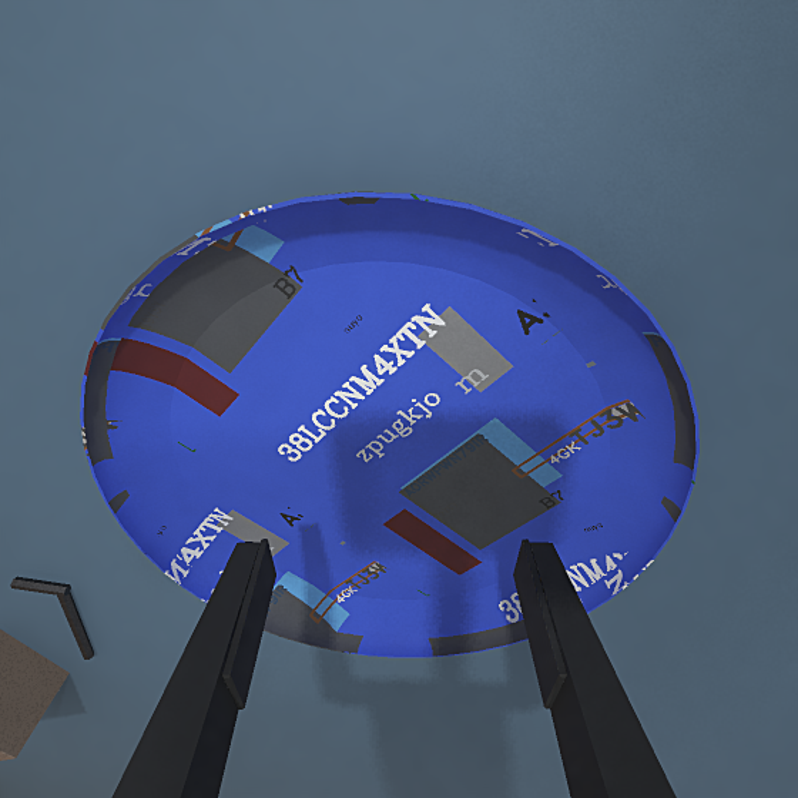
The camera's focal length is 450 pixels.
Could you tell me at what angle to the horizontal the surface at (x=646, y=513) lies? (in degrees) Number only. 40
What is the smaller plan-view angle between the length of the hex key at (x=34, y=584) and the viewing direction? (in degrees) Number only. 5
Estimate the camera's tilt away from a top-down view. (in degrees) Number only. 34
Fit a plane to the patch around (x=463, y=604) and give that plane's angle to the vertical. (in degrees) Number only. 66
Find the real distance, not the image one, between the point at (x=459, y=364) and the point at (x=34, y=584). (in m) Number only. 0.25
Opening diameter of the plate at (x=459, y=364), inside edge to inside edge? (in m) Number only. 0.20
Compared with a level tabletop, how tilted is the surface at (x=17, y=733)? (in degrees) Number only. 90
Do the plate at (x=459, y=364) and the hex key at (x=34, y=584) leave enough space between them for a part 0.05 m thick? Yes
